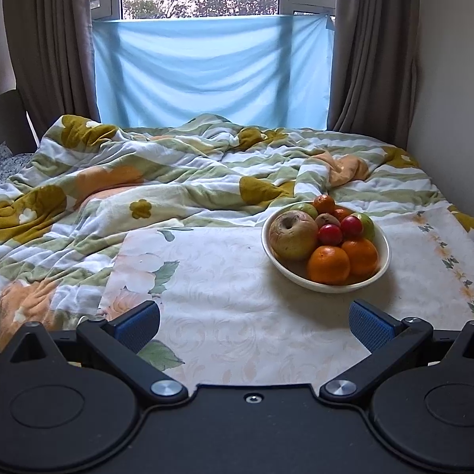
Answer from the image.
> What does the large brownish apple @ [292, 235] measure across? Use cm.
~7.1 centimetres
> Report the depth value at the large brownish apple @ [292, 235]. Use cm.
~38.1 centimetres
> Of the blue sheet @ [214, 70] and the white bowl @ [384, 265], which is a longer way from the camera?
The blue sheet
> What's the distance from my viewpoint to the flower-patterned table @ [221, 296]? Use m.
~0.374 metres
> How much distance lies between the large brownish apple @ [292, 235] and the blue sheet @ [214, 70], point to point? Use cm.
~129.9 centimetres
